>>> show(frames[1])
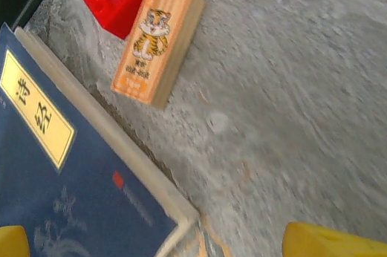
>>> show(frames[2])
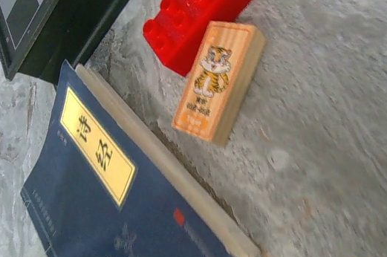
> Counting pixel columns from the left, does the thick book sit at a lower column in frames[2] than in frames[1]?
no
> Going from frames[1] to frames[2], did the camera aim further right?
no
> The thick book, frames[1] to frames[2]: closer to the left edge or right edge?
right edge
